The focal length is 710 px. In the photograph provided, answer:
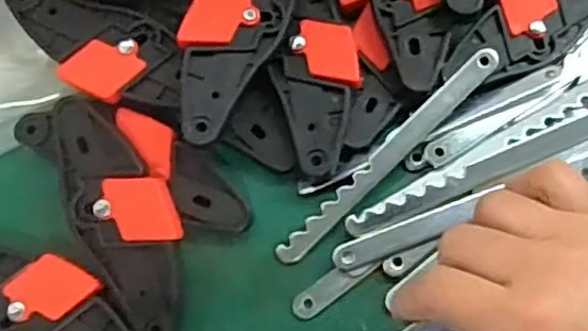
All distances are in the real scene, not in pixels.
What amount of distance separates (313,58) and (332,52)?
0.034ft

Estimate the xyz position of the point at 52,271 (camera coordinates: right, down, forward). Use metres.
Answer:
(-0.114, 0.050, 0.354)

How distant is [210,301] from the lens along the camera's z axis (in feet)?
1.176

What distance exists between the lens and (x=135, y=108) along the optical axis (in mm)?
369

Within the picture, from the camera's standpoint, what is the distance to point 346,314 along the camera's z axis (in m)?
0.352

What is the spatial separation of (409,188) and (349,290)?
0.058 m

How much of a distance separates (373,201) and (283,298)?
0.214 feet

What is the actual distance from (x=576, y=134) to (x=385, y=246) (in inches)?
4.43

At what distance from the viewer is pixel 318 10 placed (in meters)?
0.377

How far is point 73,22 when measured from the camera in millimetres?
374

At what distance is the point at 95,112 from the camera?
1.193 ft

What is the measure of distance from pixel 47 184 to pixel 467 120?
0.218 meters

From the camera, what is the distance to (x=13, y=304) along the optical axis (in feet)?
1.152

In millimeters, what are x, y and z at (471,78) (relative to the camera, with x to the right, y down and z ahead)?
(90, -44, 353)

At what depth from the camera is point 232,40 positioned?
1.169 ft

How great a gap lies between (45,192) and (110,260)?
5.5cm

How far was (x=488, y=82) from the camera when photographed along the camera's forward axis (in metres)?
0.358

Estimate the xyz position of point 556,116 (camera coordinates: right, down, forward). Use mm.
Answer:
(134, -25, 352)
